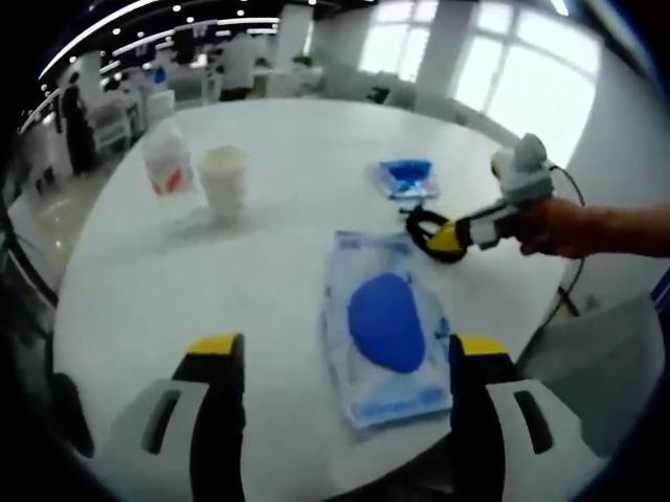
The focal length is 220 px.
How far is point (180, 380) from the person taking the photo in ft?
0.198

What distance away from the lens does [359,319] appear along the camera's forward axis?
0.202 m

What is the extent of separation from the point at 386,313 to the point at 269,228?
0.174 m

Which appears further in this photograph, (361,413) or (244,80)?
(244,80)

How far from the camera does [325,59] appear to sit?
280.7 cm

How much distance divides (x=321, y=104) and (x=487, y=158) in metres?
0.831

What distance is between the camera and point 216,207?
242 mm

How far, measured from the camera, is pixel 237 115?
59.4 cm

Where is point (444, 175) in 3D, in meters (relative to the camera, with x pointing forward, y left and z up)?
(0.522, -0.264, 0.188)

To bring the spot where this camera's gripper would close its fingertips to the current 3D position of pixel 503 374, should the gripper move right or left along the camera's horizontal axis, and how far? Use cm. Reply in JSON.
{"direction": "right", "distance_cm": 6.8}

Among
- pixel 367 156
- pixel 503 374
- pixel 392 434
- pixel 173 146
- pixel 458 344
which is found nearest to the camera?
pixel 503 374

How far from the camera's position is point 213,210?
9.89 inches

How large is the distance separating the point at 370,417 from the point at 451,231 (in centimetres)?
22.4

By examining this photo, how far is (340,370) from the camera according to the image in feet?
0.549

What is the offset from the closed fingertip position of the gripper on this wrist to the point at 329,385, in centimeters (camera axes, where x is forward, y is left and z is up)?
(3.7, 0.9, -6.6)

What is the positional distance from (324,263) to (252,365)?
0.444 ft

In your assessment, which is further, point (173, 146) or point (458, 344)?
point (173, 146)

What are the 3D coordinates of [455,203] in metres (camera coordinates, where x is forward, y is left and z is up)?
(0.423, -0.237, 0.092)

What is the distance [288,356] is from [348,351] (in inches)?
2.05

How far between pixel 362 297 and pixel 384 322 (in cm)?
3.4

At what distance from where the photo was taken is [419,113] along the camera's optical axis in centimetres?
125.3

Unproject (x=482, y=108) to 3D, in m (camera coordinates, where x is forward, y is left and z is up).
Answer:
(1.849, -1.616, 1.617)

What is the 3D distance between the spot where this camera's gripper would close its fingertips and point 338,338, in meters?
0.068

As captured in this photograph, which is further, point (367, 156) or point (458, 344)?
point (367, 156)

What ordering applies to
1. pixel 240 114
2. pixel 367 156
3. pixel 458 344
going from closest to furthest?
pixel 458 344, pixel 367 156, pixel 240 114

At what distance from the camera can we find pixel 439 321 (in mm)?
219

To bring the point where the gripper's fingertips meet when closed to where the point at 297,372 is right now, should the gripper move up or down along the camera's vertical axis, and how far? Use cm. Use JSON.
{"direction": "down", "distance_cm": 5.6}
